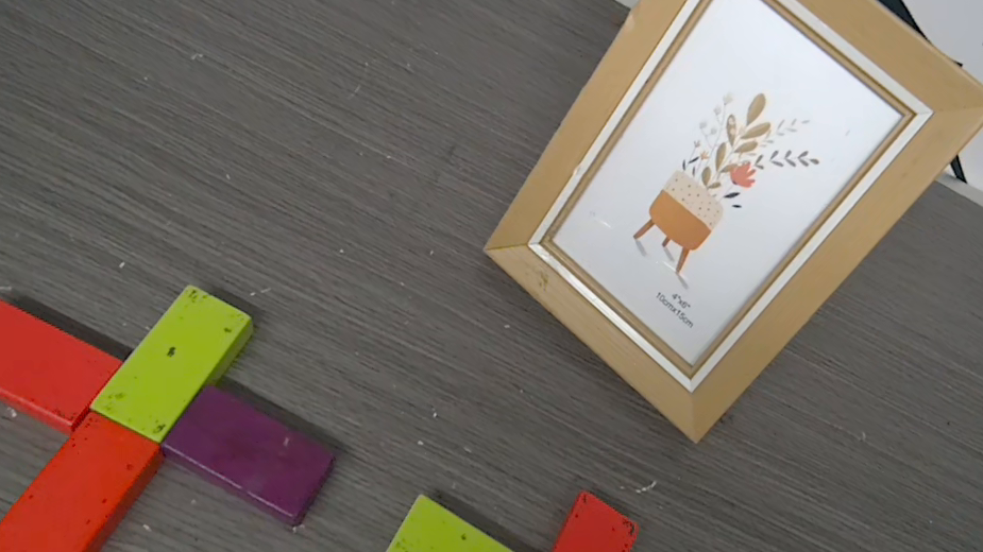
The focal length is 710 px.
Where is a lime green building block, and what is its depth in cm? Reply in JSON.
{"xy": [190, 348], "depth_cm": 29.5}
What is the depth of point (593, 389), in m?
0.360
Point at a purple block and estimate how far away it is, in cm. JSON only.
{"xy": [225, 441], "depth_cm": 28.3}
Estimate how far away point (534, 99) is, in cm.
44.5
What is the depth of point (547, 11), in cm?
48.5
